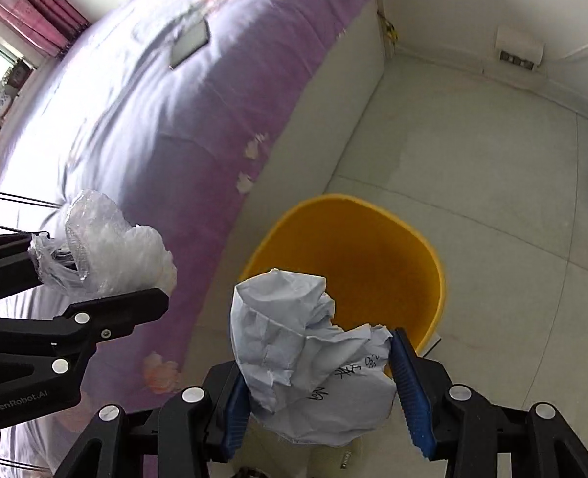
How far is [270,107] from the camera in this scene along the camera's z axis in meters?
0.387

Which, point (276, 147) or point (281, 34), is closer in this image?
point (281, 34)

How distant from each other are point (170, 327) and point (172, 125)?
24.2 cm

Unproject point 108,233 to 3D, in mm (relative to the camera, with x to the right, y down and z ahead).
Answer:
(-86, -4, 121)

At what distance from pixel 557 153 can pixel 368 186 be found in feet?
1.867

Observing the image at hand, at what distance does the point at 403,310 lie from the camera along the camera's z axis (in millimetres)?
462

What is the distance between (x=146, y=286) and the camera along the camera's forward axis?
13.0cm

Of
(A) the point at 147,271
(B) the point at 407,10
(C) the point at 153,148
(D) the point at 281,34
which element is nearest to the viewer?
(A) the point at 147,271

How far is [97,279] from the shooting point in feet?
0.383

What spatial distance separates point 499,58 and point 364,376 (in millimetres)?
986

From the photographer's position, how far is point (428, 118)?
0.736 m

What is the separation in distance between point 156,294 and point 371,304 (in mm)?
416

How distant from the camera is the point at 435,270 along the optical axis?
11.11 inches

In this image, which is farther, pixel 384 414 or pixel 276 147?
pixel 276 147

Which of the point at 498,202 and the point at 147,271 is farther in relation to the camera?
the point at 498,202

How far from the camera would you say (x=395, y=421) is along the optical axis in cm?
54.1

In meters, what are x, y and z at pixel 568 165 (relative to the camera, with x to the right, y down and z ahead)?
(0.739, -0.226, 0.549)

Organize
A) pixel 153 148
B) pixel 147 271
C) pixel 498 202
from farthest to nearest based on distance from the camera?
pixel 498 202
pixel 153 148
pixel 147 271

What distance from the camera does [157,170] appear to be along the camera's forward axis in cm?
31.0

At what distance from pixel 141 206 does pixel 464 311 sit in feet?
2.063

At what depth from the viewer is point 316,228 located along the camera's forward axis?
0.392 meters

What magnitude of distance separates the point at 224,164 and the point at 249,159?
42 mm

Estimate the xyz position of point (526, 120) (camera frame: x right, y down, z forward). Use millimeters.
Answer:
(656, -364, 629)
